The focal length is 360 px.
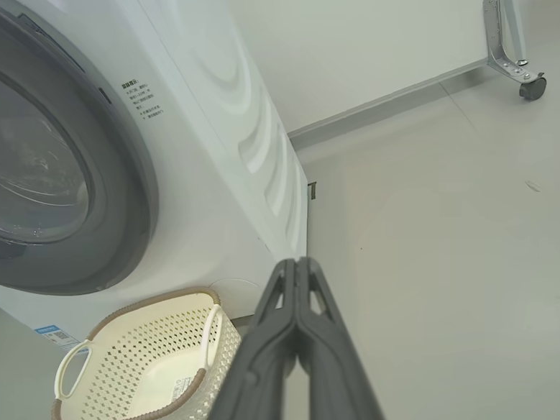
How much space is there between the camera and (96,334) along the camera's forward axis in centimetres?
64.7

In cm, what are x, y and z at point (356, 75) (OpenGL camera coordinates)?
(22.1, 38.8, -102.9)

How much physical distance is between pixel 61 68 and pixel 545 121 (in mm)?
922

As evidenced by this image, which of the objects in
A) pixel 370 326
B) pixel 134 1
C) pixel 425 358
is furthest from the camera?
pixel 370 326

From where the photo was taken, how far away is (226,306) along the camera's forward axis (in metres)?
0.660

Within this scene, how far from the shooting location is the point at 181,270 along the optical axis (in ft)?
1.987

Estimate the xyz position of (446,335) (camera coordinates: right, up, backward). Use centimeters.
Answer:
(24.5, -18.6, -50.8)

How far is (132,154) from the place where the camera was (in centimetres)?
43.0

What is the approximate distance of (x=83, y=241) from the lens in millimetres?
543

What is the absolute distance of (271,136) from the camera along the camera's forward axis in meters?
0.725

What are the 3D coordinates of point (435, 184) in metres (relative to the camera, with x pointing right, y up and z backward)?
(0.347, 0.057, -0.780)

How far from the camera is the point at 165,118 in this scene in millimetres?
433

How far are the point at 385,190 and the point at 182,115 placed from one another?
0.554 metres

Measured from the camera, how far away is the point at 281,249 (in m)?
0.604

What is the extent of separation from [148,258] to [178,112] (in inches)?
10.69

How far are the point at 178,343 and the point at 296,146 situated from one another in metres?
0.732

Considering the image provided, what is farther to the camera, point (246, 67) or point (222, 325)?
point (246, 67)

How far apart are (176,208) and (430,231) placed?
0.472 meters

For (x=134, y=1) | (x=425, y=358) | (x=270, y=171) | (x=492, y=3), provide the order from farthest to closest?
(x=492, y=3) > (x=270, y=171) > (x=425, y=358) > (x=134, y=1)

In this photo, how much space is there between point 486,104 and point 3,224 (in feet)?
3.638

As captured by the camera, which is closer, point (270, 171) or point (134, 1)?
point (134, 1)

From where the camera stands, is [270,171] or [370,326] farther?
[270,171]

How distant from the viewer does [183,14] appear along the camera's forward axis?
494 millimetres
